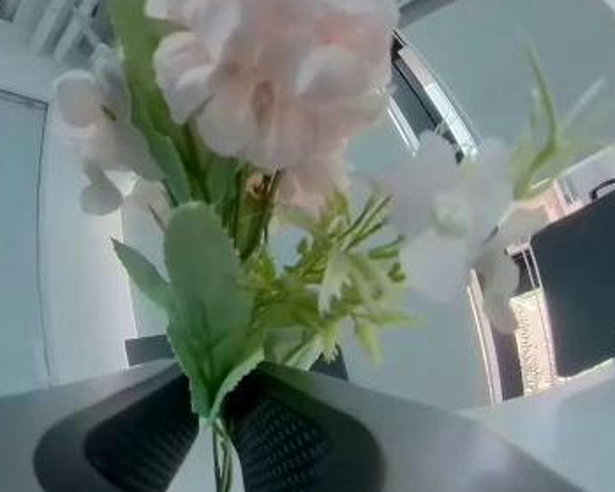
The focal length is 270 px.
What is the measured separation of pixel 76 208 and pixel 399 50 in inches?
55.77

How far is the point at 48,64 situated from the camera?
2.822ft

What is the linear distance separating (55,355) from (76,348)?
0.295 feet

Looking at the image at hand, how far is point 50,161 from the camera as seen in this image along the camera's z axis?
0.826 meters

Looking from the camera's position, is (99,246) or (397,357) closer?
(397,357)

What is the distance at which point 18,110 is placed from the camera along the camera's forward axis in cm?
70.6

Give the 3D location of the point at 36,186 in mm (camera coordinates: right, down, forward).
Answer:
(-1165, -259, 758)

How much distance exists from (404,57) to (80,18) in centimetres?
158.7

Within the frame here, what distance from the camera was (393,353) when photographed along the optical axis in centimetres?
61.8

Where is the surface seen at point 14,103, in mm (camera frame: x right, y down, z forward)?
(-1382, -718, 688)

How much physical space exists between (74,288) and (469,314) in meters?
1.313

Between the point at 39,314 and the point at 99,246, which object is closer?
the point at 39,314

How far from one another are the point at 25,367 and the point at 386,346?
3.871ft

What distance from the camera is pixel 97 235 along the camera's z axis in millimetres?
974

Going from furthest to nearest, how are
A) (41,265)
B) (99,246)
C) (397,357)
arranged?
1. (99,246)
2. (41,265)
3. (397,357)

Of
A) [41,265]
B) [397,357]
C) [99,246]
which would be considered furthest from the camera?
[99,246]

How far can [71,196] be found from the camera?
89.7 cm

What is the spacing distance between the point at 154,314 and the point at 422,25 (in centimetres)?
133.3

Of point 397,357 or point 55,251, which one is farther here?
point 55,251

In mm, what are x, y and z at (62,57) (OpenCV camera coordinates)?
(-1374, -1151, 918)

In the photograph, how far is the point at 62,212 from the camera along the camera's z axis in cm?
84.3

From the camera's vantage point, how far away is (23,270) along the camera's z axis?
65.2cm

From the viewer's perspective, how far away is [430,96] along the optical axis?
67.8 cm
